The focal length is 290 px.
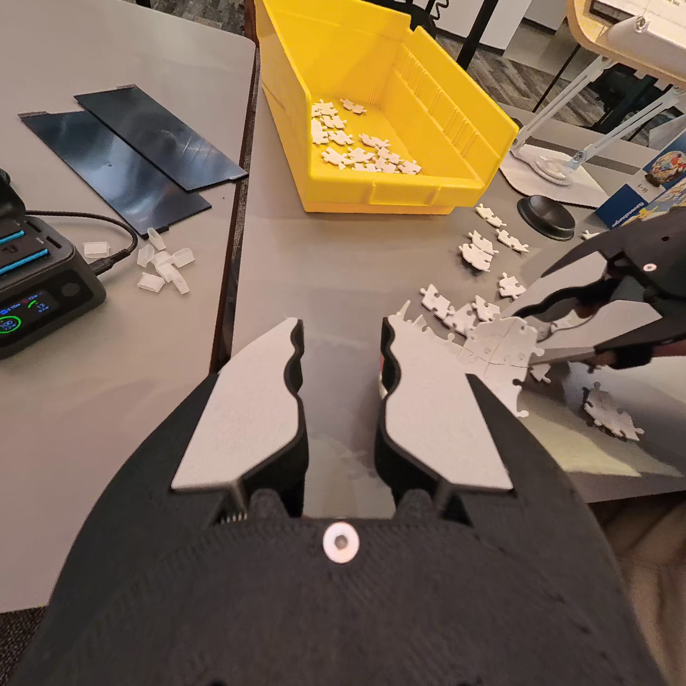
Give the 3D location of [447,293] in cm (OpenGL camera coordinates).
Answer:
(10.6, 5.0, -29.3)

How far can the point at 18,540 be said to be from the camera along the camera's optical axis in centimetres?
14.4

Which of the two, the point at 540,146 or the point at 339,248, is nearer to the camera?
the point at 339,248

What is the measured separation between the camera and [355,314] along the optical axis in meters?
0.252

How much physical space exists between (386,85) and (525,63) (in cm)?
554.3

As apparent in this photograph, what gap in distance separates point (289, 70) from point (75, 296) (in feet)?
0.780

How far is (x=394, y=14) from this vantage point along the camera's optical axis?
38.3 centimetres

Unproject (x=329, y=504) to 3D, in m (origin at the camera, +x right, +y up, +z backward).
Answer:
(-0.008, -0.099, -0.176)

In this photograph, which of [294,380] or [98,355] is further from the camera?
[98,355]

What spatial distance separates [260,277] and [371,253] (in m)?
0.117

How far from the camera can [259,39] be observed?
34.8 centimetres

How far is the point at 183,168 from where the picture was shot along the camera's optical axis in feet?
0.989

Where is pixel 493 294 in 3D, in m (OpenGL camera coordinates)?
(0.161, 0.052, -0.309)

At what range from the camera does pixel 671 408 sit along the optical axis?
28.9 centimetres

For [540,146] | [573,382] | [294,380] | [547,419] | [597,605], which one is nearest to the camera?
[597,605]

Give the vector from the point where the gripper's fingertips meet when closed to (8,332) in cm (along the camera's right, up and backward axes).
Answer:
(-19.8, -0.4, -2.7)

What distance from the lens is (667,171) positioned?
0.392 m

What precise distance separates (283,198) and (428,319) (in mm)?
196

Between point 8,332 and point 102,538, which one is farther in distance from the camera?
point 8,332

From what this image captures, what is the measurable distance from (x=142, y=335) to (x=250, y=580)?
0.215 metres

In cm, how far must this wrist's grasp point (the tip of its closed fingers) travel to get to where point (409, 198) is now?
21.9

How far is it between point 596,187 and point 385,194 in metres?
0.499

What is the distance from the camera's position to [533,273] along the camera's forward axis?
1.136ft

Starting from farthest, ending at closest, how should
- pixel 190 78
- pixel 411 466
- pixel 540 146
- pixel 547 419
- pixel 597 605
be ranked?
pixel 540 146, pixel 190 78, pixel 547 419, pixel 411 466, pixel 597 605

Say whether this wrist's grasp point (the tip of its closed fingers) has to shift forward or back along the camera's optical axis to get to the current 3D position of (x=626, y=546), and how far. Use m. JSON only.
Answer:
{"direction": "forward", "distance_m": 0.136}

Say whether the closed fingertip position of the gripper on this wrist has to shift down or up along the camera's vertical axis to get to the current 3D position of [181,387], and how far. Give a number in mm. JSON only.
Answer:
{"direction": "down", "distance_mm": 41}

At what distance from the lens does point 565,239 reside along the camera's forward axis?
1.316 feet
